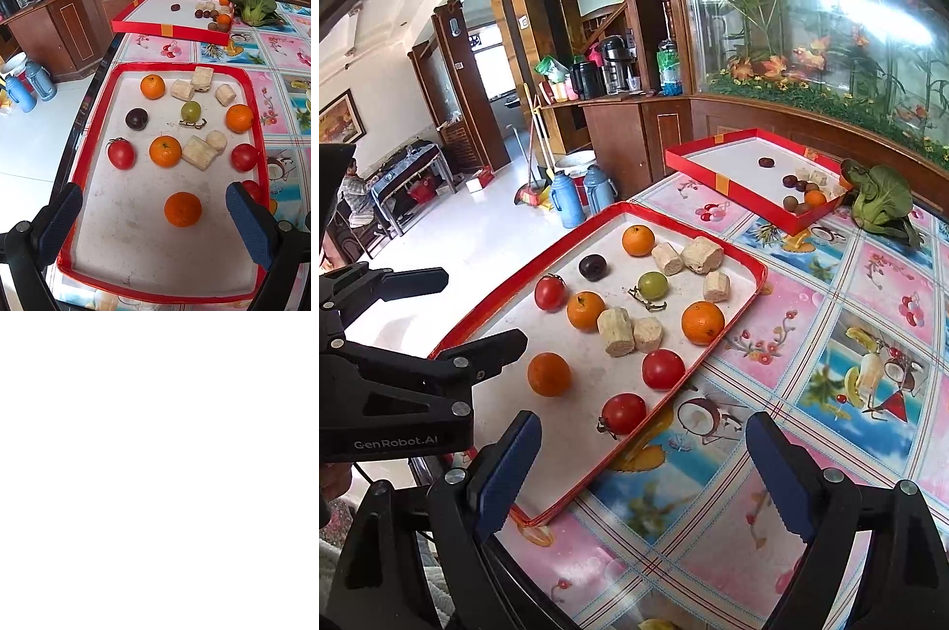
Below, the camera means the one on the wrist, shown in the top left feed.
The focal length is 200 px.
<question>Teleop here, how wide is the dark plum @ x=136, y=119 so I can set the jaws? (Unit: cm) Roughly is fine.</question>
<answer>around 3cm</answer>
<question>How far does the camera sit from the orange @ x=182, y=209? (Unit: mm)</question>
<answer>around 176mm</answer>
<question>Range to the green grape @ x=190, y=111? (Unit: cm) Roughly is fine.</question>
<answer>around 25cm</answer>
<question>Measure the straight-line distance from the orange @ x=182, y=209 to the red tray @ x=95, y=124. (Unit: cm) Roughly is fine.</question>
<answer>around 15cm</answer>
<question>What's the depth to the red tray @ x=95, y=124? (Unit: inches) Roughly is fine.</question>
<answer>around 10in</answer>
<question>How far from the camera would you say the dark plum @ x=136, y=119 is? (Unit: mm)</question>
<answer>around 250mm</answer>
